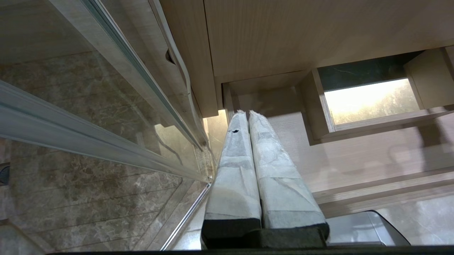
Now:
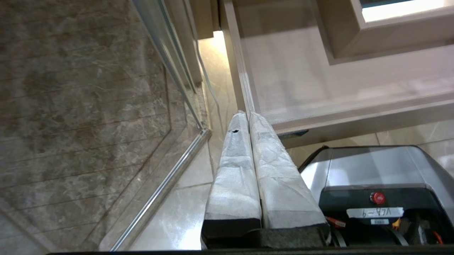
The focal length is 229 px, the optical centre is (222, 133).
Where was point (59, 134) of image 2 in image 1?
[89, 184]
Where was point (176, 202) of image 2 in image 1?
[186, 243]
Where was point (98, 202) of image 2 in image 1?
[123, 243]
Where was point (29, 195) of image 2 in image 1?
[66, 237]
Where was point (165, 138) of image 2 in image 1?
[178, 188]
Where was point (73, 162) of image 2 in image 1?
[101, 209]
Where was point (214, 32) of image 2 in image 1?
[219, 111]
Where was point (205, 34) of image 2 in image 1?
[210, 113]
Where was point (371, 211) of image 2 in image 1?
out of view
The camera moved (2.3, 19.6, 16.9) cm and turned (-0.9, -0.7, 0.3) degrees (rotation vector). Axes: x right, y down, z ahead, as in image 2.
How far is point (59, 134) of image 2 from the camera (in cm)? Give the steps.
In image 1: (89, 184)
Lens distortion: small
Without the rotation = (89, 184) rotated by (0.9, 0.7, -0.3) degrees = (93, 181)
Parallax in y = 181 − 134 = 47 px
Pixels from centre = 181 − 133 = 48 px
Depth = (focal length × move down − pixels from centre × move ahead) ÷ parallax = (229 × 19.6 − 48 × 16.9) ÷ 47 = (4488.4 − 811.2) ÷ 47 = 3677.2 ÷ 47 = 78.2 cm
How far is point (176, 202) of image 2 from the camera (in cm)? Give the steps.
In image 1: (186, 243)
Lens distortion: small
Without the rotation = (186, 243) rotated by (0.9, 0.7, -0.3) degrees = (190, 239)
Parallax in y = 239 − 202 = 37 px
Pixels from centre = 239 − 133 = 106 px
Depth = (focal length × move down − pixels from centre × move ahead) ÷ parallax = (229 × 19.6 − 106 × 16.9) ÷ 37 = (4488.4 − 1791.4) ÷ 37 = 2697 ÷ 37 = 72.9 cm
